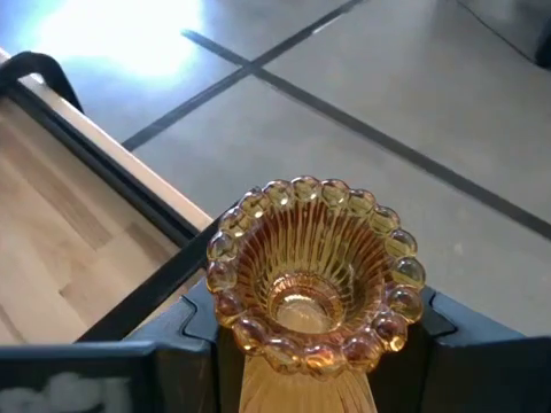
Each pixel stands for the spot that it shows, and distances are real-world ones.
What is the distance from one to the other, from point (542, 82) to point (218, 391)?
242.3cm

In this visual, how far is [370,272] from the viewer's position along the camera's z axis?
74 millimetres

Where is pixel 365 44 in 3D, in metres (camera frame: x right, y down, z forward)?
(0.507, -0.915, 2.092)

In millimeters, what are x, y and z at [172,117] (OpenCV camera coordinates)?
(-470, -407, 1692)

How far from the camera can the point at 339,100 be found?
5.916 feet

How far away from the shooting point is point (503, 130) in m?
1.72

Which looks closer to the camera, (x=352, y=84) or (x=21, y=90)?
(x=21, y=90)

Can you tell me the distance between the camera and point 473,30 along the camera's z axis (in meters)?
2.21

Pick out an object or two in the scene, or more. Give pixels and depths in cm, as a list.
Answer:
- amber holder (308, 288): 8.8 cm

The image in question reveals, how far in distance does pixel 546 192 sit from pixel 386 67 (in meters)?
0.97

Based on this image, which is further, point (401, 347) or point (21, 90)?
point (21, 90)

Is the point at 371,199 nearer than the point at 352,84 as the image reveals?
Yes

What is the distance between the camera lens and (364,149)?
161.6cm

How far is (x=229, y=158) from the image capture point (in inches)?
61.22

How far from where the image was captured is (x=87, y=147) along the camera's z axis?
1.290 feet

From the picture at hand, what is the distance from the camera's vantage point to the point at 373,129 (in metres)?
1.69

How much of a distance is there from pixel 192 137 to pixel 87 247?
1343 millimetres

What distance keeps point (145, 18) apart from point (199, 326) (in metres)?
2.52
